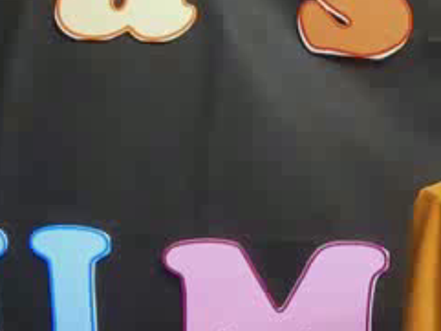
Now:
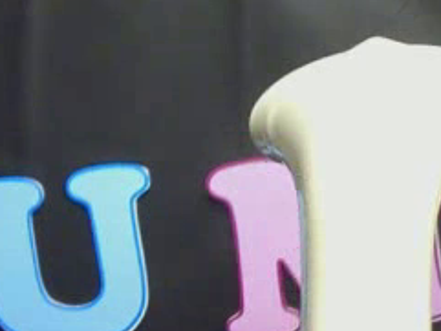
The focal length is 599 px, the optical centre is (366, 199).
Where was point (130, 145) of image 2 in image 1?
[95, 210]
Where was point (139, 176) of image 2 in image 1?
[101, 241]
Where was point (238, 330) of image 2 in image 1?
out of view
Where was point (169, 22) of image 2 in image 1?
[145, 94]
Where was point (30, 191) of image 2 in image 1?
out of view
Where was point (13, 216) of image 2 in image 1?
out of view
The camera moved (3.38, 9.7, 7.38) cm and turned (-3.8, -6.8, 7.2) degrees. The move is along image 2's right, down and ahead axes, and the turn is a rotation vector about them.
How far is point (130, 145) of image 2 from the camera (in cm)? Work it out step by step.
Same point in image 1: (95, 210)
Lens distortion: too large to triangulate
Depth ≈ 84.0 cm
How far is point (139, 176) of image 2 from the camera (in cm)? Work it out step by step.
Same point in image 1: (101, 241)
Lens distortion: too large to triangulate
Depth ≈ 84.3 cm
